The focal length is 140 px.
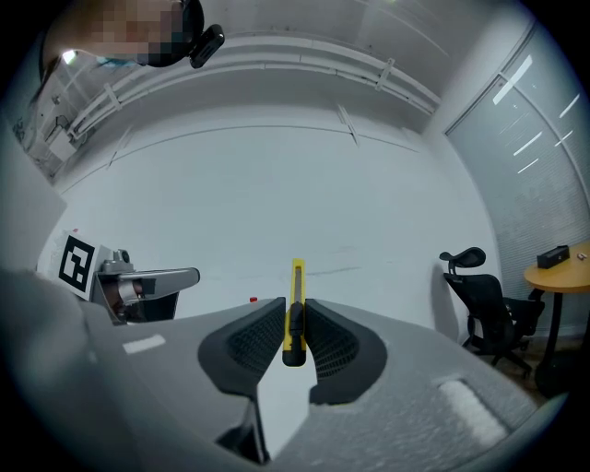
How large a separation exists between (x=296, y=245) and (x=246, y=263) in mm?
249

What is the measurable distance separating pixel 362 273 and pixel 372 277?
66 millimetres

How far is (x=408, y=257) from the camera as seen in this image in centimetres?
71.5

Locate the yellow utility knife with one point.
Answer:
(296, 280)

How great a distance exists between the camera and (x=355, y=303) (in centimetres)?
61.4

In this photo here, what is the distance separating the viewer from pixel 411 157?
1.02m

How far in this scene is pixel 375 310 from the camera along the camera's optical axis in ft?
2.01

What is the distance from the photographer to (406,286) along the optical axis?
2.179 feet

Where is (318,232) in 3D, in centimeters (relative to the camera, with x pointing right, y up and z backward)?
(11.4, 0.6, -69.7)

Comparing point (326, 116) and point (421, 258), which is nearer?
point (421, 258)

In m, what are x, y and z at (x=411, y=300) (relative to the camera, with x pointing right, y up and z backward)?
(0.690, -0.395, -0.643)

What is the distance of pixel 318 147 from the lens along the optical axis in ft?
2.85

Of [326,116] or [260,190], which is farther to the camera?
[326,116]

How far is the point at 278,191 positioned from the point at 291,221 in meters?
0.19

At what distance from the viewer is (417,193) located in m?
0.88

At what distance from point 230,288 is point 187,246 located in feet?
1.01

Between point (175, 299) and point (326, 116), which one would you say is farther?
point (326, 116)

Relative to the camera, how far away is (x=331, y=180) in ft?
2.62
